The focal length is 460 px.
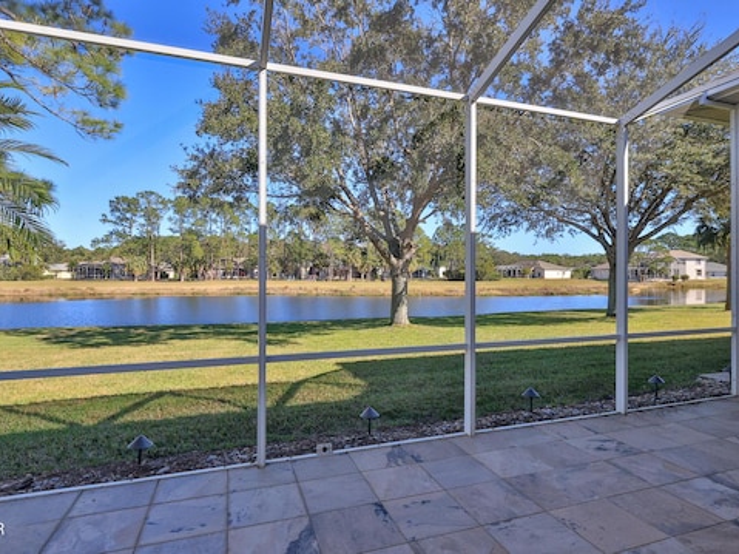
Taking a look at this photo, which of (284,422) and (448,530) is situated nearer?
(448,530)

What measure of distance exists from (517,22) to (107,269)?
4336mm

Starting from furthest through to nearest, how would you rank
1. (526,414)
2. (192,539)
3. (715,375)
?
(715,375), (526,414), (192,539)

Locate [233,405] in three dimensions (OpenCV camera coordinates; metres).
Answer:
(-1.44, 1.37, 4.98)

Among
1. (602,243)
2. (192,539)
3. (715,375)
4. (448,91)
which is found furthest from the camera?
(602,243)

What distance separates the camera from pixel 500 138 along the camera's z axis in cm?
581

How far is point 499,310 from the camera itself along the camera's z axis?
715 centimetres

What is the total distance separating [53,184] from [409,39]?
3.80 meters

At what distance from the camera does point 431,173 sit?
7.02 m

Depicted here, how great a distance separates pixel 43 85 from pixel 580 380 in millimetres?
6755

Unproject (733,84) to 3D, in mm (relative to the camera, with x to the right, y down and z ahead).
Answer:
(3438, -1818, 4135)

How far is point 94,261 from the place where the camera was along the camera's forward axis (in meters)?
4.61

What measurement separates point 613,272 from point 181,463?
6.41m

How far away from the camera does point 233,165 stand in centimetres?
690

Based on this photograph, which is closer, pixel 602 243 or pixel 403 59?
pixel 403 59

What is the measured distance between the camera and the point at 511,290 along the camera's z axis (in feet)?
20.7

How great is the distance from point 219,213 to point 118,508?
4630 mm

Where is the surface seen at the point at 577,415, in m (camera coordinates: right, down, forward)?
(1.93, 1.28, 4.13)

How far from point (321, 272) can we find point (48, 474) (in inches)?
159

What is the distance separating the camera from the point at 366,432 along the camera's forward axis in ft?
12.9

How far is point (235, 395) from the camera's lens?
535cm

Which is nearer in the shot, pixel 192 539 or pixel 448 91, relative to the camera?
pixel 192 539

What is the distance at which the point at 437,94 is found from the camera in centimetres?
358
